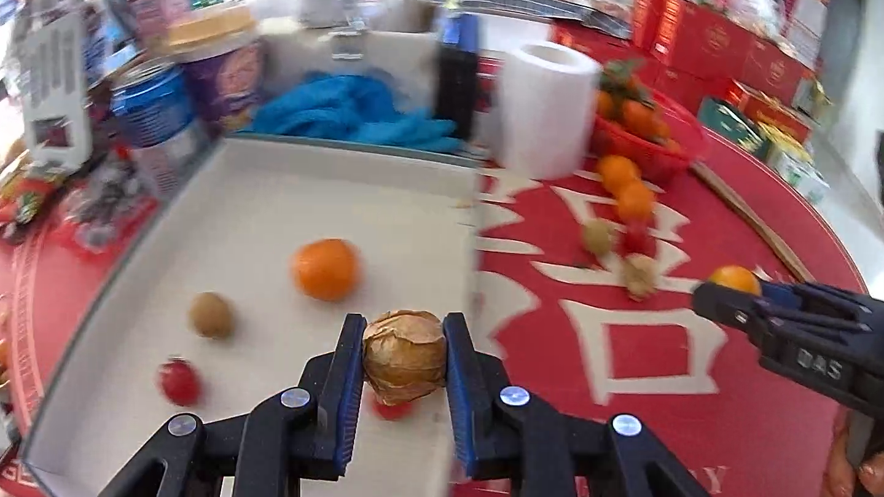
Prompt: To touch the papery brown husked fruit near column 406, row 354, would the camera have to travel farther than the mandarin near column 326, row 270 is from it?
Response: no

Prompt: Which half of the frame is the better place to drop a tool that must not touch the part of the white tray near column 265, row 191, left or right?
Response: right

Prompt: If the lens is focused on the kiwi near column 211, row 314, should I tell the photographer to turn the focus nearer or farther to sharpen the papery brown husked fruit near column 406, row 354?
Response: nearer

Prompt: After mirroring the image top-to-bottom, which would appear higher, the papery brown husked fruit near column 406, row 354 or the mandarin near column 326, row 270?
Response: the papery brown husked fruit

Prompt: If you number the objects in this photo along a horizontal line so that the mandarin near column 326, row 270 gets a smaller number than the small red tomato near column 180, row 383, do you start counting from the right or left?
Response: right

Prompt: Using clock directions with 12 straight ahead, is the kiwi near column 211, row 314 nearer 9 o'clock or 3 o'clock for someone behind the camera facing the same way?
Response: 9 o'clock

